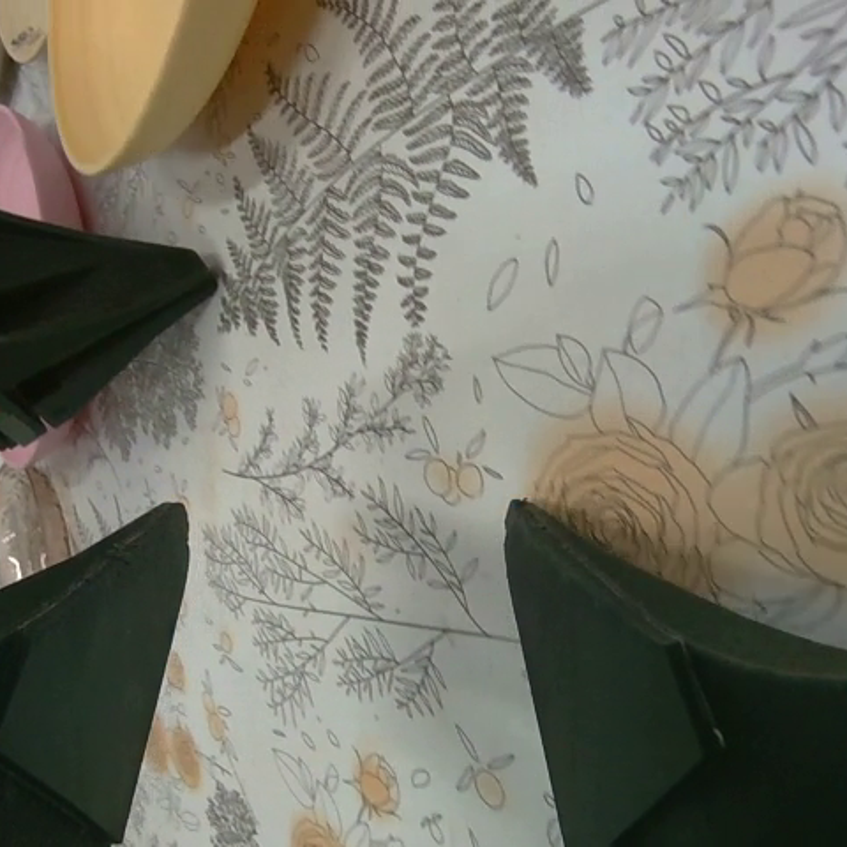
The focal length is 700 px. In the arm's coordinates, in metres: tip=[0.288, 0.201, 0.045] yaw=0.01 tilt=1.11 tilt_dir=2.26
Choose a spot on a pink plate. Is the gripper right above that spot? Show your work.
Pink plate: pixel (4, 157)
Going straight down, the gripper lands at: (453, 501)
Error right in the image: about -0.339 m
Error up in the image: about 0.154 m
Image right, in the arm's axes = (cos(yaw), sin(yaw)) = (cos(0.01), sin(0.01)) = (1.000, 0.010)
Image up, in the arm's axes = (-sin(yaw), cos(yaw)) = (-0.010, 1.000)
Move = error right * image right + error up * image up = -0.339 * (1.000, 0.010) + 0.154 * (-0.010, 1.000) = (-0.341, 0.151) m
Target = tip + move = (0.288, 0.201) + (-0.341, 0.151) = (-0.053, 0.352) m
Distance to move = sqrt((-0.341)^2 + 0.151^2) = 0.373 m
Lined up (within 0.02 m)? 0.373 >= 0.02, so no
